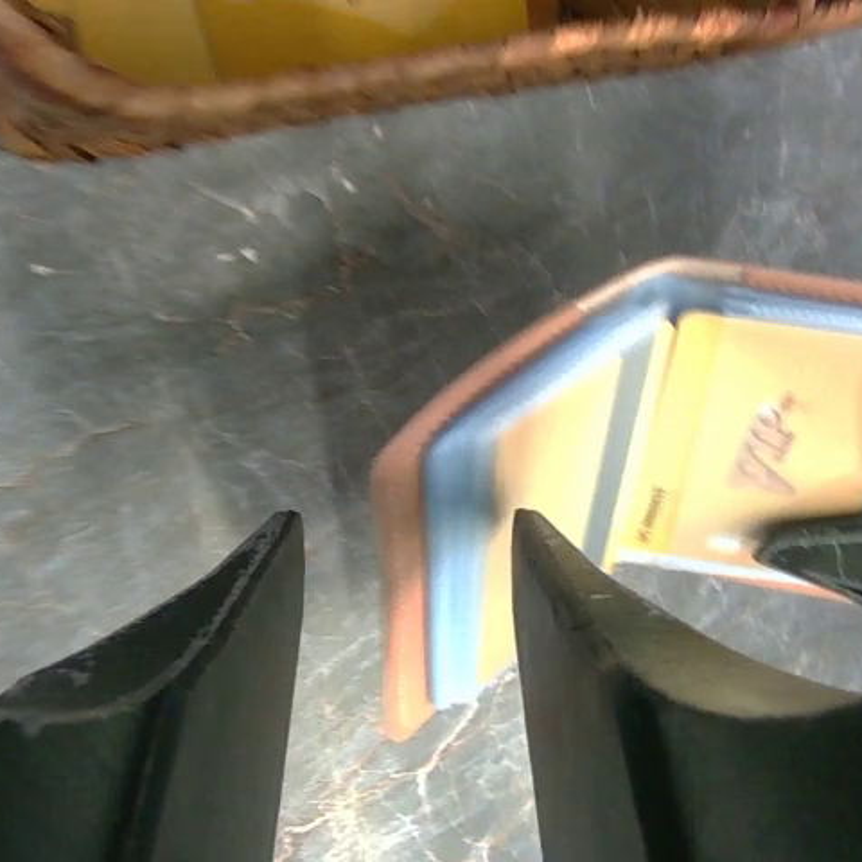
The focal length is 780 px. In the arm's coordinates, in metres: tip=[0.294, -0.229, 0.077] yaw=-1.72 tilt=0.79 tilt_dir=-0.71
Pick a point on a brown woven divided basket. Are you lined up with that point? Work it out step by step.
Brown woven divided basket: at (20, 72)
Spot straight below the gripper: (406, 530)
Gap right in the image ≈ -0.060 m
Gap up in the image ≈ 0.074 m
Image right, in the arm's axes = (cos(yaw), sin(yaw)) = (cos(-1.72), sin(-1.72)) = (-0.149, -0.989)
Image up, in the arm's axes = (-sin(yaw), cos(yaw)) = (0.989, -0.149)
Move = gap right * image right + gap up * image up = -0.060 * (-0.149, -0.989) + 0.074 * (0.989, -0.149) = (0.082, 0.048) m
New position = tip + move = (0.294, -0.229) + (0.082, 0.048) = (0.376, -0.181) m
Distance to move = sqrt(0.082^2 + 0.048^2) = 0.095 m
Lined up (within 0.02 m)? 0.095 >= 0.02, so no
